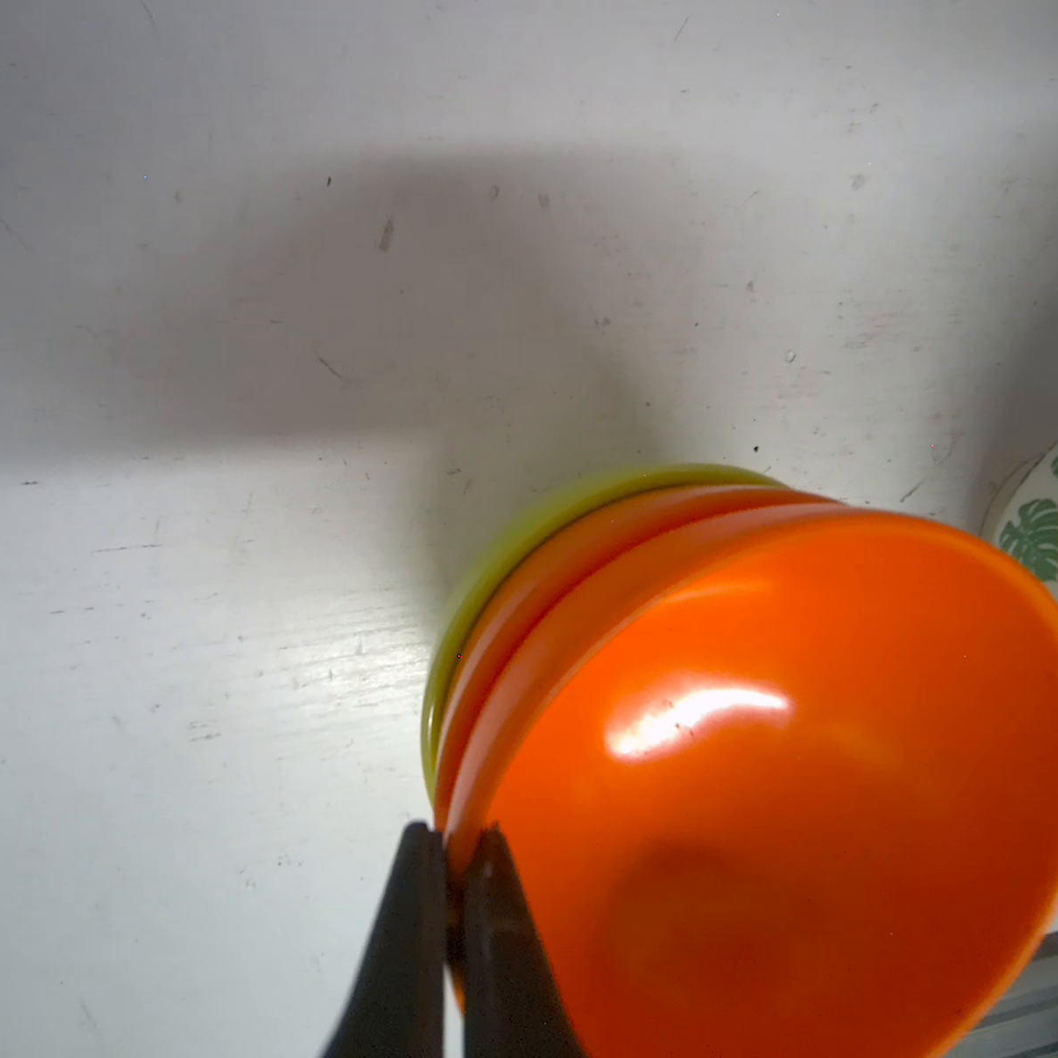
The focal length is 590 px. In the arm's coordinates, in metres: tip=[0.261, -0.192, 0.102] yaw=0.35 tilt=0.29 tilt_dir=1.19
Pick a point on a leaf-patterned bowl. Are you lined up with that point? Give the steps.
Leaf-patterned bowl: at (1051, 500)
Going straight down, the gripper lands at: (459, 852)
Error right in the picture ~ 0.188 m
Error up in the picture ~ 0.033 m
Picture right, in the arm's axes = (cos(yaw), sin(yaw)) = (cos(0.35), sin(0.35)) = (0.939, 0.343)
Picture up, in the arm's axes = (-sin(yaw), cos(yaw)) = (-0.343, 0.939)
Move = error right * picture right + error up * picture up = 0.188 * (0.939, 0.343) + 0.033 * (-0.343, 0.939) = (0.165, 0.095) m
Goal = tip + move = (0.261, -0.192) + (0.165, 0.095) = (0.426, -0.097) m
Length of the move = sqrt(0.165**2 + 0.095**2) = 0.190 m
Lined up (within 0.02 m)? 0.190 >= 0.02, so no
